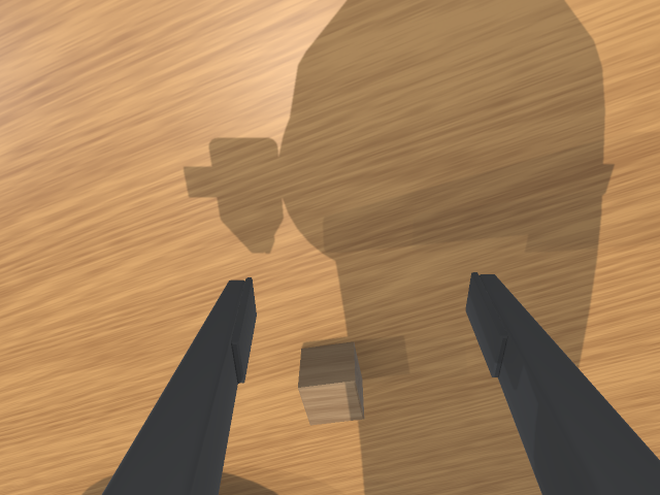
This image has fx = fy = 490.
Operator: Tell me how far into the scene point (370, 170) sits, measured from the camera. Report lengths in centimetres.
Robot: 16.3 centimetres or so.
Operator: Point (370, 170): lateral and vertical shift needed to align the TCP, in centimetres?
Robot: Adjust 0.4 centimetres to the right and 3.1 centimetres up.
Operator: How far laterally do the gripper fingers have to travel to be aligned with the block @ (331, 384), in centimetres?
Robot: Estimate: 0.9 centimetres to the left.
